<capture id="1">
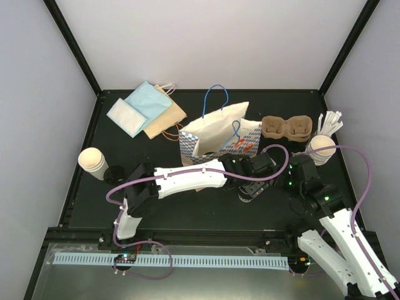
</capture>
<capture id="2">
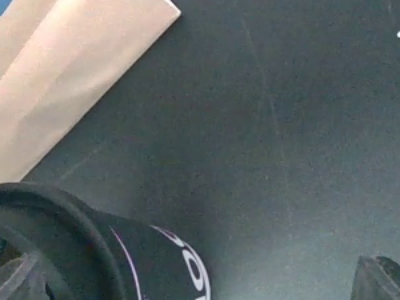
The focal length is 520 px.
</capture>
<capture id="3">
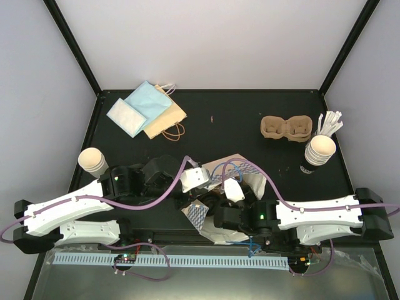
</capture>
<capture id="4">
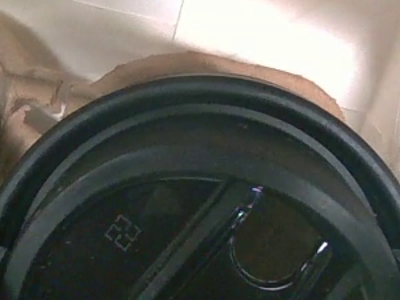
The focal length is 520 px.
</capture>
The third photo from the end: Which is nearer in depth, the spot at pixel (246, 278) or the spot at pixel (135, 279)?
spot at pixel (135, 279)

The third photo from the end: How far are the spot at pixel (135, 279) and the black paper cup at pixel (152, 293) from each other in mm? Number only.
14

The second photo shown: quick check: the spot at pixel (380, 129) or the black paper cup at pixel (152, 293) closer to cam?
black paper cup at pixel (152, 293)

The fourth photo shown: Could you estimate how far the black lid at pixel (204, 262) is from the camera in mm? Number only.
96

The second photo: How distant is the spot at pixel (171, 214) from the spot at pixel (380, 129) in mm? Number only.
113

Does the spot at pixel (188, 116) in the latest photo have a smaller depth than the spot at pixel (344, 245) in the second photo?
yes

